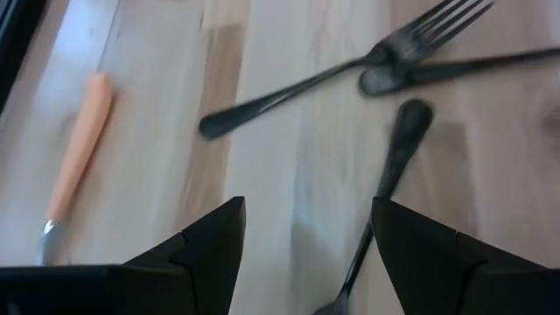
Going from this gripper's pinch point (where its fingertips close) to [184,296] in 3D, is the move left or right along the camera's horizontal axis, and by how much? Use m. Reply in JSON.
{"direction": "left", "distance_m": 0.030}

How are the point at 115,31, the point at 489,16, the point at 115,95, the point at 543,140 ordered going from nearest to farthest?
the point at 543,140, the point at 489,16, the point at 115,95, the point at 115,31

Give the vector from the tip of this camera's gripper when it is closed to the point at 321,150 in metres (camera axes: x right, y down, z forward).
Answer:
(0.011, -0.024, 0.046)

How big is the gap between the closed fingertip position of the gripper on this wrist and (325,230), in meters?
0.04

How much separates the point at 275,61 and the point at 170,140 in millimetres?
85

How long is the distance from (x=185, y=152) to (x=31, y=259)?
0.13 metres

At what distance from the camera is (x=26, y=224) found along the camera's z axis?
0.641ft

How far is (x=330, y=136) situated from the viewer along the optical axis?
0.16 meters

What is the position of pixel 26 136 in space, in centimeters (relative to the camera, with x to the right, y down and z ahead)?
(-20.4, -1.9, 22.3)

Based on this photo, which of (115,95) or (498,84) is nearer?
(498,84)

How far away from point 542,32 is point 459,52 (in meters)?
0.04

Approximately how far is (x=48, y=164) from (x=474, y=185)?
0.27m

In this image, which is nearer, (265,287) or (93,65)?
(265,287)

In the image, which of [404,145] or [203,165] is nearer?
[404,145]

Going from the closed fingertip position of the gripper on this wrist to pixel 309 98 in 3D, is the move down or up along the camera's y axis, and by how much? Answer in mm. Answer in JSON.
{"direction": "up", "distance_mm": 55}

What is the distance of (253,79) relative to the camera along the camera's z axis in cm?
18.1

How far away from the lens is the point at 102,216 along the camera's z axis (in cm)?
18.1

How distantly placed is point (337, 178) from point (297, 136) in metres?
0.03

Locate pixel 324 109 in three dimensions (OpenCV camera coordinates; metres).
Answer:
(0.024, -0.029, 0.162)

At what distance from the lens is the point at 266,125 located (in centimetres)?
16.9

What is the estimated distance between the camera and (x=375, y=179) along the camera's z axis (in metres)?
0.14

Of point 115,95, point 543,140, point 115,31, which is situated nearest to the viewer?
point 543,140

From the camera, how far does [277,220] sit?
150mm

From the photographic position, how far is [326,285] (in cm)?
13.5

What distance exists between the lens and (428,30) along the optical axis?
0.16 meters

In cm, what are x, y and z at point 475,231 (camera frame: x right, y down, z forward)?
(8.6, 3.2, 12.5)

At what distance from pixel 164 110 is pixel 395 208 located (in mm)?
162
